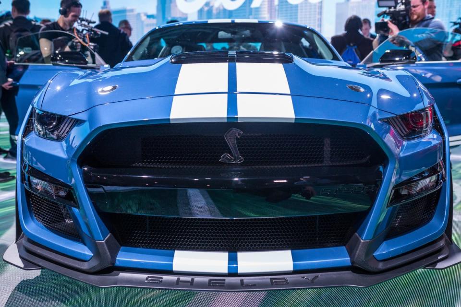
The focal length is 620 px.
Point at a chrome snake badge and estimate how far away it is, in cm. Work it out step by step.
Location: (233, 146)
Opposite edges: (231, 162), (234, 128)
Apparent span = √((234 - 231)² + (162 - 128)²) = 34 px
Actual span ≈ 15.5 cm
Distance = focal length · actual span / apparent span = 620 · 15.5 / 34 = 282.6 cm
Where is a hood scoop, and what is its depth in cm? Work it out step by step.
Location: (232, 57)
Opposite edges: (170, 58), (292, 57)
Apparent span = √((292 - 170)² + (58 - 57)²) = 122 px
Actual span ≈ 67.3 cm
Distance = focal length · actual span / apparent span = 620 · 67.3 / 122 = 342.0 cm
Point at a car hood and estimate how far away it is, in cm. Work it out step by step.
Location: (232, 79)
Opposite edges: (48, 88), (419, 85)
Apparent span = √((419 - 48)² + (88 - 85)²) = 371 px
Actual span ≈ 180.9 cm
Distance = focal length · actual span / apparent span = 620 · 180.9 / 371 = 302.3 cm
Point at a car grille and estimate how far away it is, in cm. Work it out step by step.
Location: (256, 177)
Opposite edges: (85, 182), (381, 179)
Apparent span = √((381 - 85)² + (182 - 179)²) = 296 px
Actual span ≈ 135.5 cm
Distance = focal length · actual span / apparent span = 620 · 135.5 / 296 = 283.8 cm
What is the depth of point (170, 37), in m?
4.76
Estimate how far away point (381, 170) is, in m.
2.79
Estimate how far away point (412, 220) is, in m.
2.95
